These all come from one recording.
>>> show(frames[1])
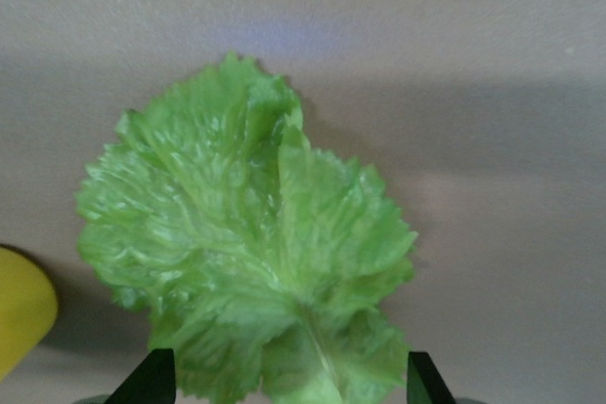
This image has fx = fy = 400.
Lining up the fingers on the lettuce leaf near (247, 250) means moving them 1.6 centimeters left and 4.9 centimeters up.
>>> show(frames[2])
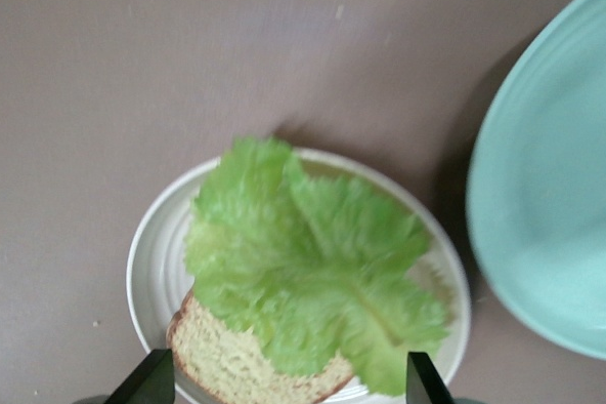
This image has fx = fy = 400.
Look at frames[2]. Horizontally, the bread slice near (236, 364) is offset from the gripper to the left.
